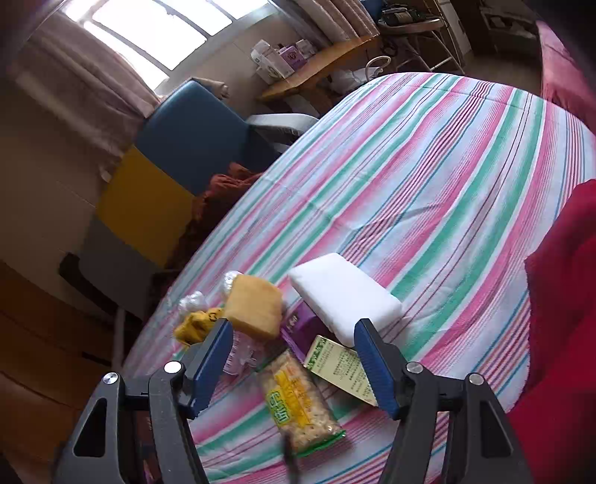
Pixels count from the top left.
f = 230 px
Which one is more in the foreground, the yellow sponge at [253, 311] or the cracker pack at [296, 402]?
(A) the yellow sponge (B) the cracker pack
B
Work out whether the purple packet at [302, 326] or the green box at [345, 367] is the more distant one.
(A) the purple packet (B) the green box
A
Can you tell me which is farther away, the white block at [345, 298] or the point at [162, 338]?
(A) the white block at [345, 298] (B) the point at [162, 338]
B
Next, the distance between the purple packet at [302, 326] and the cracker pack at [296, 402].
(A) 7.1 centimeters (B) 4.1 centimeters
A
